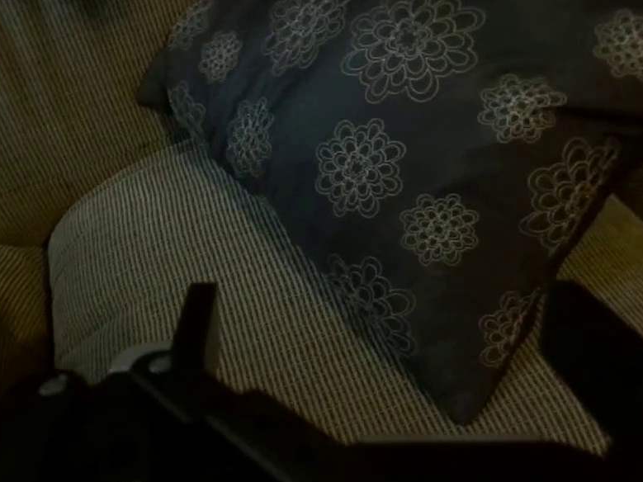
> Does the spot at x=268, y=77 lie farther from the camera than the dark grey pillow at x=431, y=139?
yes
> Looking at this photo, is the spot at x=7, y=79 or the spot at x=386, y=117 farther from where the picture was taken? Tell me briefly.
The spot at x=7, y=79, I'd say.
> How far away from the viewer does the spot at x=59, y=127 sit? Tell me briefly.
Roughly 0.637 metres from the viewpoint.
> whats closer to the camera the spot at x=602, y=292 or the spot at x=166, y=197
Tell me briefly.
The spot at x=602, y=292, by the look of it.
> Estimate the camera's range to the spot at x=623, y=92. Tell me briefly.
Maybe 0.424 metres.
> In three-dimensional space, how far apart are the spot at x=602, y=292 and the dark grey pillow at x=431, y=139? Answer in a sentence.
They're about 0.209 metres apart.
